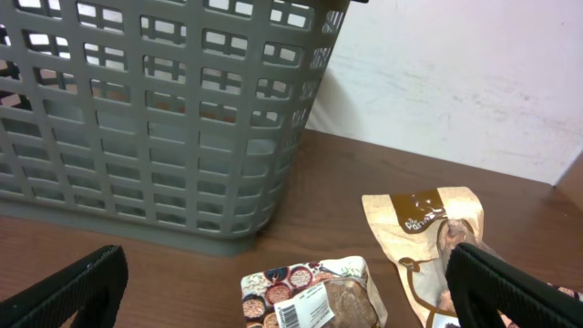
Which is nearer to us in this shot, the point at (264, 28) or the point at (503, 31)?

point at (264, 28)

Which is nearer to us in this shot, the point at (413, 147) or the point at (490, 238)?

point at (490, 238)

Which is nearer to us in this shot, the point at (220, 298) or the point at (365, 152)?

point at (220, 298)

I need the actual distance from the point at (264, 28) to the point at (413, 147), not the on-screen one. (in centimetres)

54.2

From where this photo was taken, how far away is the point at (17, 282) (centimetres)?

24.0

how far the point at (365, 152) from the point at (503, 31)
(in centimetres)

31.1

